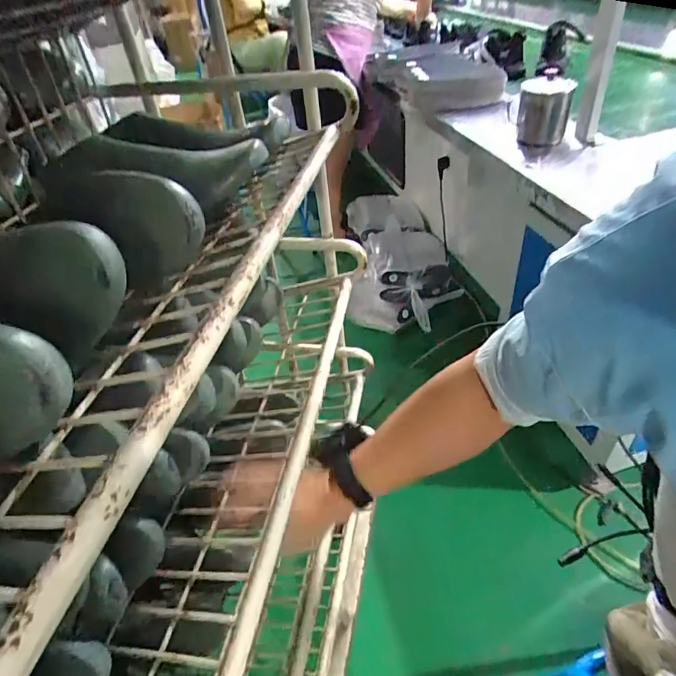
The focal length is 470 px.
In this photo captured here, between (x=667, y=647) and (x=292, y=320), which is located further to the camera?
(x=292, y=320)

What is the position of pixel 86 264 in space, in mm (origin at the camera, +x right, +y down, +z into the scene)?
(-148, -43, 275)

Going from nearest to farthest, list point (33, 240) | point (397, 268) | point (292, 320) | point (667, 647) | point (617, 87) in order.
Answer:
point (33, 240)
point (667, 647)
point (292, 320)
point (617, 87)
point (397, 268)

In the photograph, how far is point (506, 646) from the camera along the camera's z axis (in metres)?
0.983

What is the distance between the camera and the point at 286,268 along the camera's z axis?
2.236 feet

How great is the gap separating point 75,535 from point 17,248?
18.1 cm

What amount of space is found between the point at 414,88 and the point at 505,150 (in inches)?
11.91

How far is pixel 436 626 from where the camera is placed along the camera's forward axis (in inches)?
39.88

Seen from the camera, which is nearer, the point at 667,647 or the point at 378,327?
the point at 667,647

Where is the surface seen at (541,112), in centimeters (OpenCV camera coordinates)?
(39.8, -44.3, 91.5)

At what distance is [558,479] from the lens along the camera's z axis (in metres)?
1.176

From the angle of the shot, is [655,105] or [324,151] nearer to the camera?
[324,151]

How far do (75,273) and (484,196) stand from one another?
125.2cm

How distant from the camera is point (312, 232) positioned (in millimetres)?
673

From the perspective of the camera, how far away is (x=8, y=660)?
0.156 metres

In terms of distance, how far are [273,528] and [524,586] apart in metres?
0.893

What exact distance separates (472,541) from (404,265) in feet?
2.798

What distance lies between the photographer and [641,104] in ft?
3.449

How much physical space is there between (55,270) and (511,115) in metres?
0.968

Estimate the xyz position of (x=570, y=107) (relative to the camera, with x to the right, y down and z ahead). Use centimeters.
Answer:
(45.5, -45.2, 91.7)

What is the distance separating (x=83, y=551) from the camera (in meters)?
0.184

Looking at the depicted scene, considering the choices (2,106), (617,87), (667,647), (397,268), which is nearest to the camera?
(667,647)

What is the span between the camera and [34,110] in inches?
19.37
